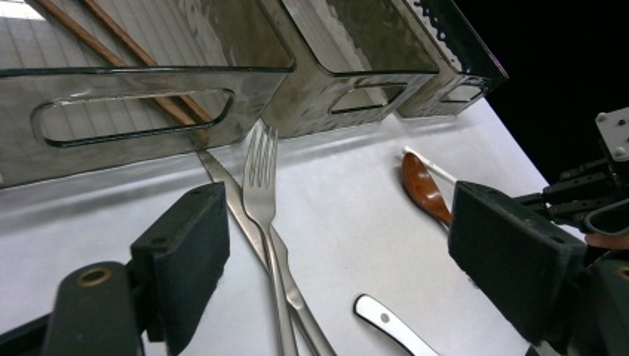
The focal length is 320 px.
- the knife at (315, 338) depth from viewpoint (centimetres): 18.8
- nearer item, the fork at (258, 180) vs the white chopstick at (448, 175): fork
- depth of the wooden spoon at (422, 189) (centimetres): 30.0
